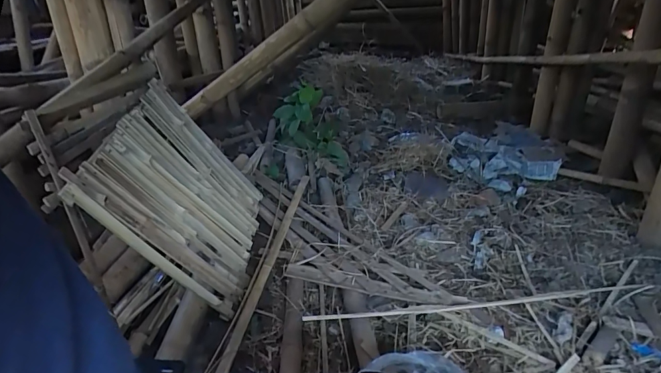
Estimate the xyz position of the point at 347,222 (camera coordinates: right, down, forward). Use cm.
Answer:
(5.6, 12.1, 132.7)

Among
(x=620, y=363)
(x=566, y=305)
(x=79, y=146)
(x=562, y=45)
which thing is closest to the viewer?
(x=620, y=363)

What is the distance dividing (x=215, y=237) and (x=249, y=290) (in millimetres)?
176

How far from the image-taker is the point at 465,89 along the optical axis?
236.5 cm

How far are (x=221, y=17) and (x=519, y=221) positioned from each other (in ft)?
5.10

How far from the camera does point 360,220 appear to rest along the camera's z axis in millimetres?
1368

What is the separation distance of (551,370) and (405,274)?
0.39m

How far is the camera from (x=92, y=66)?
3.744ft

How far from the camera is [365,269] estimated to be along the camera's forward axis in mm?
1072

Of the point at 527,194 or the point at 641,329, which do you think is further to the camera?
the point at 527,194

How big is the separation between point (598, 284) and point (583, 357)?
31.0 cm

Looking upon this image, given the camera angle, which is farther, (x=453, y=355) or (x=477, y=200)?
(x=477, y=200)

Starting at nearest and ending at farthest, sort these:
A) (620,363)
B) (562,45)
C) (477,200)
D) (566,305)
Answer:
(620,363), (566,305), (477,200), (562,45)

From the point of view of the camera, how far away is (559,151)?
1.79 m

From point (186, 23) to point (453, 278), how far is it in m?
1.58

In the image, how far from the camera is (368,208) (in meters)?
1.44

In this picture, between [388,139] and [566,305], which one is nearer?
[566,305]

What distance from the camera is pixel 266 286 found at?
1094 mm

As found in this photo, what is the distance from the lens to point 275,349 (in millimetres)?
918

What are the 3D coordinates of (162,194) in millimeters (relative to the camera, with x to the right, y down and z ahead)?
(-400, 19, 938)

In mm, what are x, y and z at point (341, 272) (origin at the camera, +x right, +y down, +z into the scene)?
(31, 232, 1061)

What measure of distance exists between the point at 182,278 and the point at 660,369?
1.09 m

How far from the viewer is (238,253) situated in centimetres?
112.1
